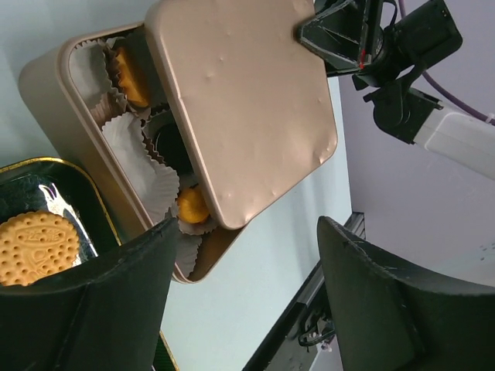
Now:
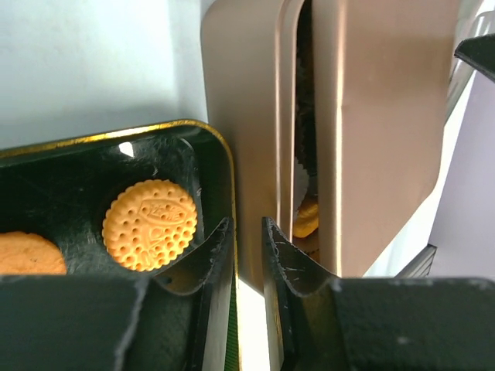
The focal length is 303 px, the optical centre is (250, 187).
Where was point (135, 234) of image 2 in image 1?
[17, 259]
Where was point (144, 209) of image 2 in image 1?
[20, 237]
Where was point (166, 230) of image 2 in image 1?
[49, 250]
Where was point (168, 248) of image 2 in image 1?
[56, 265]
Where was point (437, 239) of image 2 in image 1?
[360, 205]
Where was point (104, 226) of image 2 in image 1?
out of view
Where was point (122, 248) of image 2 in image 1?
[7, 273]
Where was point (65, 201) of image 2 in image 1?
out of view
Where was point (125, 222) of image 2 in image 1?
[4, 251]
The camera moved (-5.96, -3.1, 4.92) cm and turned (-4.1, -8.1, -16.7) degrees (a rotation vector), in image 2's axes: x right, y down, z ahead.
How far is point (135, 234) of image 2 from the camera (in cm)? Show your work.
Same point in image 1: (17, 259)
Lens distortion: small
Corrected for the turn = (17, 259) rotated by (4.1, 8.1, 16.7) degrees = (73, 174)
Shift in x = 73 - 135 = -62 px
Pixels from centre = 73 - 250 = -177 px
Depth = (focal length * move right - pixels from centre * move ahead) / shift = (303 * (-5.96) - (-177) * 4.92) / (-62) = (-1805.88 - (-870.84)) / (-62) = -935.04 / (-62) = 15.1 cm
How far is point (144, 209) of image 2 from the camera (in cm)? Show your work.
Same point in image 1: (20, 237)
Lens distortion: small
Corrected for the turn = (20, 237) rotated by (4.1, 8.1, 16.7) degrees = (80, 156)
Shift in x = 80 - 144 = -64 px
Pixels from centre = 80 - 250 = -170 px
Depth = (focal length * move right - pixels from centre * move ahead) / shift = (303 * (-5.96) - (-170) * 4.92) / (-64) = (-1805.88 - (-836.4)) / (-64) = -969.48 / (-64) = 15.1 cm
